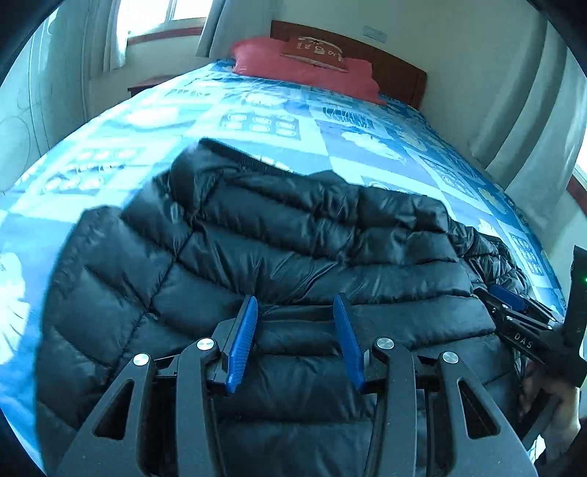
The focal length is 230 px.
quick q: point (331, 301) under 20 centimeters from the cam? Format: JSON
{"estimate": true}
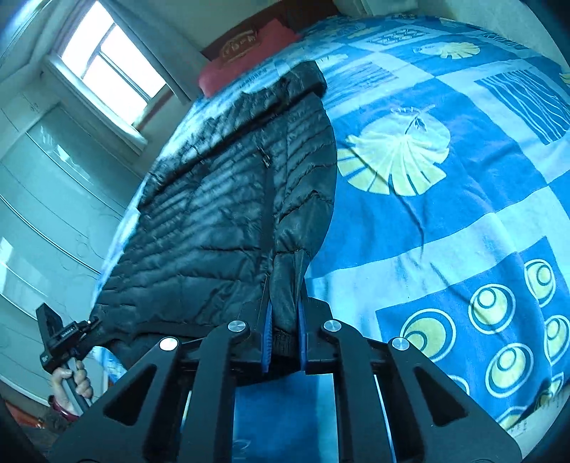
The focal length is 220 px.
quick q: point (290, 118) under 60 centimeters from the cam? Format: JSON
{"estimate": true}
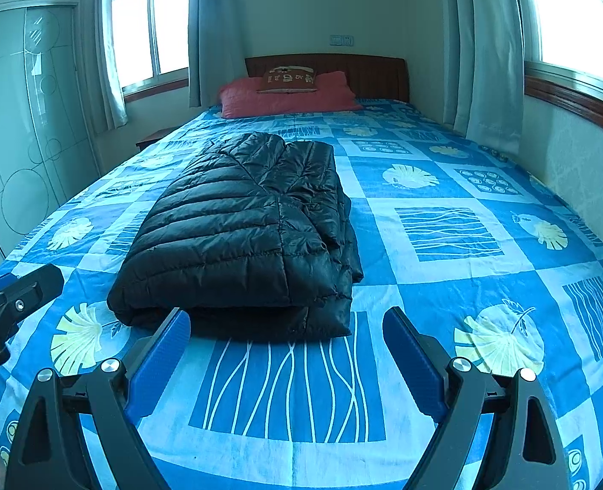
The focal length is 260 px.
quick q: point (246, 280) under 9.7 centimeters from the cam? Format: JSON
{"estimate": false}
